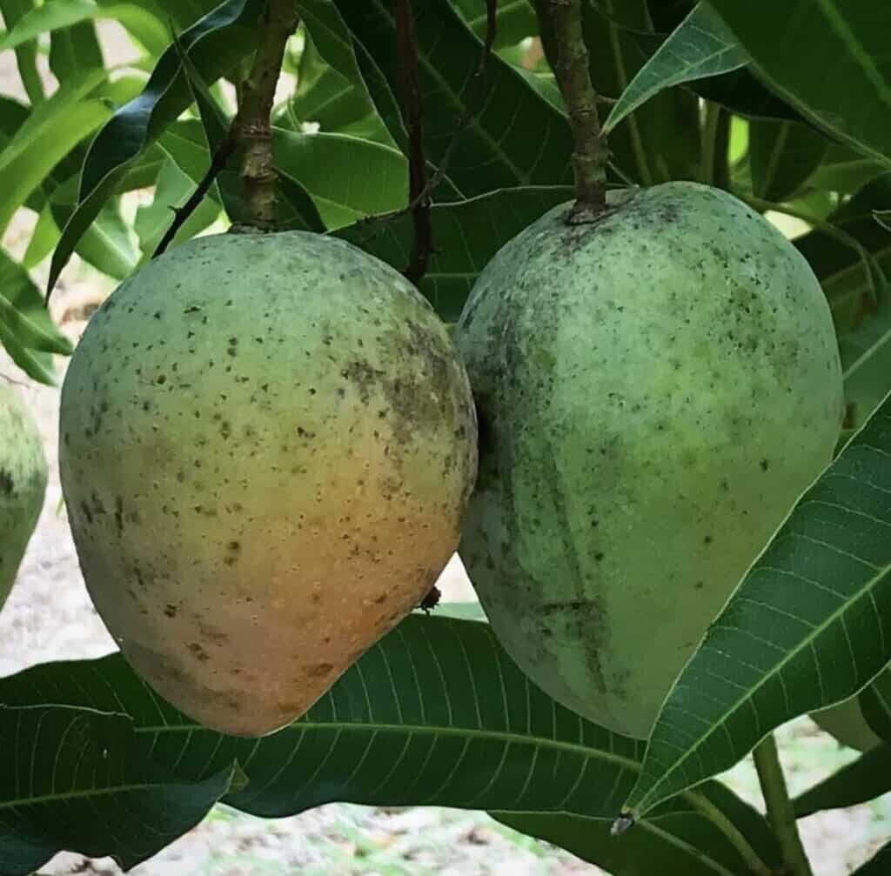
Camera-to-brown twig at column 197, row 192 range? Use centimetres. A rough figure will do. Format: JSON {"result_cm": 45}
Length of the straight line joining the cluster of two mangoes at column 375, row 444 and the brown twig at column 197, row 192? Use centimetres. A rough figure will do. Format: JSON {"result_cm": 9}
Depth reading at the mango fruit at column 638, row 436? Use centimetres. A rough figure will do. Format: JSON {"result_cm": 41}
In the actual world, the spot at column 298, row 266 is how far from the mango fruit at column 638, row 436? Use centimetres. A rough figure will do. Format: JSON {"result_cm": 8}
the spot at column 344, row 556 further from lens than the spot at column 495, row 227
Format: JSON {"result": false}
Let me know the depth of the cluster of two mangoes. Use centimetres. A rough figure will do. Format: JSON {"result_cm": 40}
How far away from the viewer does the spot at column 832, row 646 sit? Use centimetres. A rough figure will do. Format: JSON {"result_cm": 42}
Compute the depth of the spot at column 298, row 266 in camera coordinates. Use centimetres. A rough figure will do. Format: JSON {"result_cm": 41}
